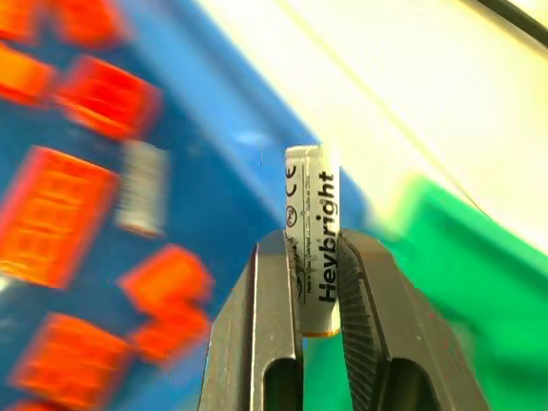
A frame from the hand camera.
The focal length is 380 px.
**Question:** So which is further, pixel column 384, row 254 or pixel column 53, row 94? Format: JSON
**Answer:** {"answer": "pixel column 53, row 94"}

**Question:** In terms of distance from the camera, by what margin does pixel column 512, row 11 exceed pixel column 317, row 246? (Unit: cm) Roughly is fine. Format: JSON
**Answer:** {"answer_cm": 24}

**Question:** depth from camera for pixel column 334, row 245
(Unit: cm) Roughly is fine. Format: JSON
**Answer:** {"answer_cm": 10}

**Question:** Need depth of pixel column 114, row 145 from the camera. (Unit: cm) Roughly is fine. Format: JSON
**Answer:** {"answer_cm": 20}

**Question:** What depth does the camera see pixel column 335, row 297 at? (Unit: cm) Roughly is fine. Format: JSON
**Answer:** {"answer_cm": 10}

